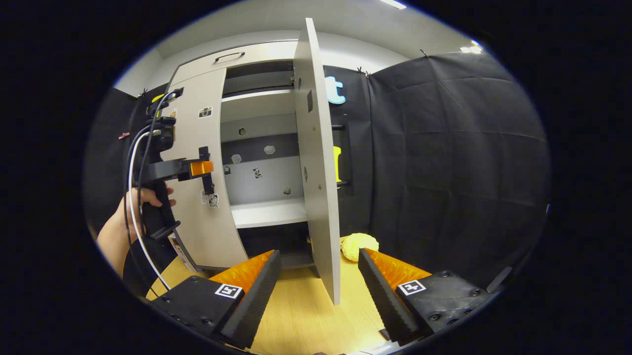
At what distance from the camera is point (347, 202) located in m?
1.035

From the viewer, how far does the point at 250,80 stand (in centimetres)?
50.2

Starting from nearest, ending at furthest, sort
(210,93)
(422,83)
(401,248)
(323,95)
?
1. (323,95)
2. (210,93)
3. (422,83)
4. (401,248)

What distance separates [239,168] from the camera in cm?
62.8

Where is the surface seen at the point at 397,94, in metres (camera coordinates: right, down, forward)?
(0.549, -0.673, 0.828)

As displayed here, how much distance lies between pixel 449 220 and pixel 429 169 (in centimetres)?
35.7

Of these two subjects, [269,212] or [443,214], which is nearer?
[269,212]

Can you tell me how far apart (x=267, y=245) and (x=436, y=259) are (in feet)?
3.261

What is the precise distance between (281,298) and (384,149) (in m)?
1.087

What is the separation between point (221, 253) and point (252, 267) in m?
0.466

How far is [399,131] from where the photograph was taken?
2.856ft

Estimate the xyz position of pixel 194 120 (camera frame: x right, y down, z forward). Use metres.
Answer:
(-0.364, -0.205, 0.330)

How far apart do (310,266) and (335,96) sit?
1.089m

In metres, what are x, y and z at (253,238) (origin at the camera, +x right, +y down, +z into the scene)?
(-0.303, 0.306, 0.661)

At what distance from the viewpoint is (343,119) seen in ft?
3.117

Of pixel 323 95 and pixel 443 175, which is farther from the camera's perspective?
pixel 443 175

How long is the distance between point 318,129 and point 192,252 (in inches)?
25.09

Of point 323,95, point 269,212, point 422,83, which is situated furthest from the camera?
point 422,83

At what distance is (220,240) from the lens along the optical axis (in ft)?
1.346

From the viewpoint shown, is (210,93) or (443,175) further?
(443,175)

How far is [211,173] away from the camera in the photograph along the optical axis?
36.8cm

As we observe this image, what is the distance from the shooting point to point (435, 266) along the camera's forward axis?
2.159ft

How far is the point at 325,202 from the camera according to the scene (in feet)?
0.706
